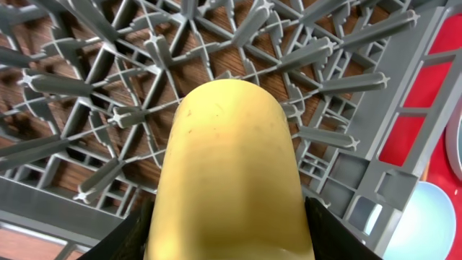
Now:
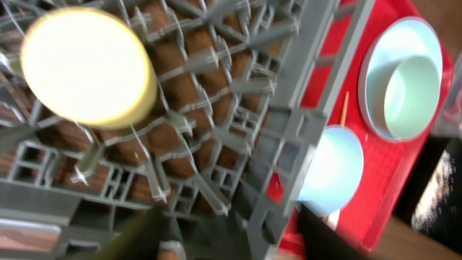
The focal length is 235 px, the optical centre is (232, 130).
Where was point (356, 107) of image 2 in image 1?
[444, 159]
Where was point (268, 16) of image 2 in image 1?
[345, 60]
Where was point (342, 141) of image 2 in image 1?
[425, 195]
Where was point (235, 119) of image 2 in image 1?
[303, 164]
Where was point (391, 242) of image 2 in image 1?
out of view
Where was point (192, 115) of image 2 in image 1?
hidden
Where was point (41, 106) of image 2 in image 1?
[130, 145]
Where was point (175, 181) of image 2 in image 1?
hidden
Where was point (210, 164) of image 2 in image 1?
hidden
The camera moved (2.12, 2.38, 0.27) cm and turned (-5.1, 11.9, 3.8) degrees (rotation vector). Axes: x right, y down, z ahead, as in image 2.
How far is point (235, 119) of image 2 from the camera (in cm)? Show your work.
Match in image 1: (303, 164)
Lens distortion: small
Without the rotation = (303, 164) rotated by (5.1, -11.9, -3.8) degrees = (253, 139)
Shift in y = 139 − 119 = 20 px
Pixels from centre = 139 − 130 = 9 px
Depth = (focal length × move down − pixels from centre × move ahead) / shift = (235 × 2.38 − 9 × 0.27) / 20 = (559.3 − 2.43) / 20 = 556.87 / 20 = 27.8 cm
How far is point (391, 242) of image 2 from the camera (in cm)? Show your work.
Match in image 1: out of view, so can't triangulate
Estimated depth ≈ 46.3 cm
